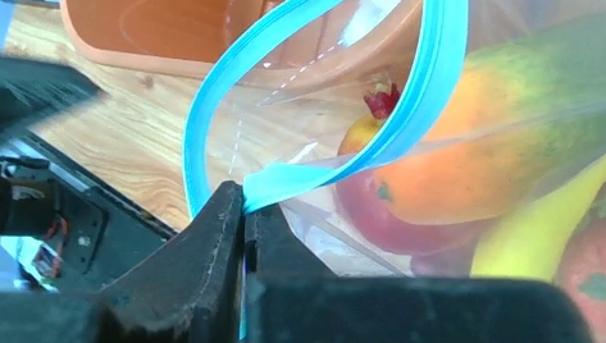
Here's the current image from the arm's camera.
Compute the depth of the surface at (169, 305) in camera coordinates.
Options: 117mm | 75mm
75mm
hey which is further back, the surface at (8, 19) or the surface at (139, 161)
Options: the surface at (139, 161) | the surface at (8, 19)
the surface at (8, 19)
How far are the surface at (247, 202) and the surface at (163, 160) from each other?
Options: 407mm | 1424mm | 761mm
407mm
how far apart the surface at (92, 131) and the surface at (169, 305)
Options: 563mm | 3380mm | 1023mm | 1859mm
563mm
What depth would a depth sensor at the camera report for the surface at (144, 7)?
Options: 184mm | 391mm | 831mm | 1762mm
391mm
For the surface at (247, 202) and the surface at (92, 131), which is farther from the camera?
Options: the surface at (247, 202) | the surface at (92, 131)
the surface at (92, 131)
